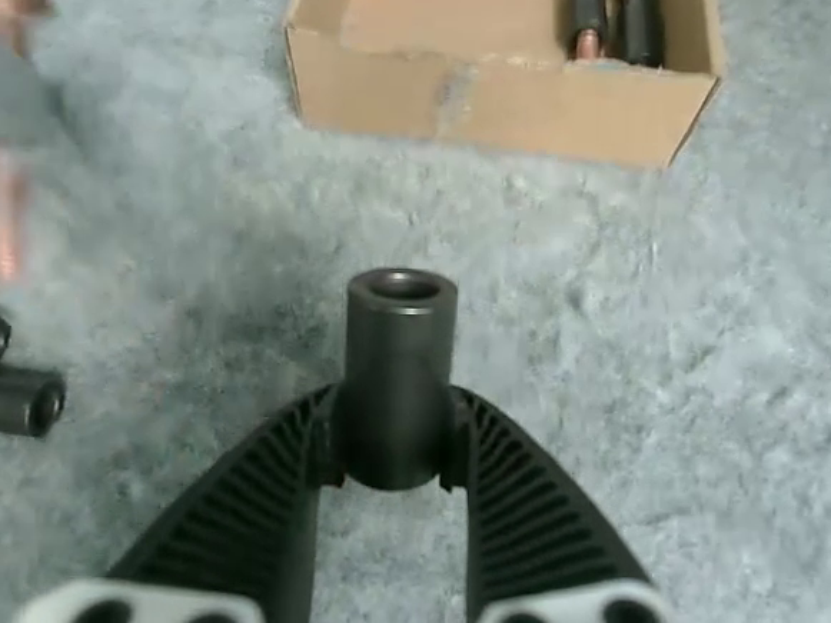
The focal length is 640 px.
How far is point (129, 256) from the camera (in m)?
0.23
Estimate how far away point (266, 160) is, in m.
0.26
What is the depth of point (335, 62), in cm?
22.8
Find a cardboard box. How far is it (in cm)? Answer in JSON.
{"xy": [419, 36], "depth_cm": 29.0}
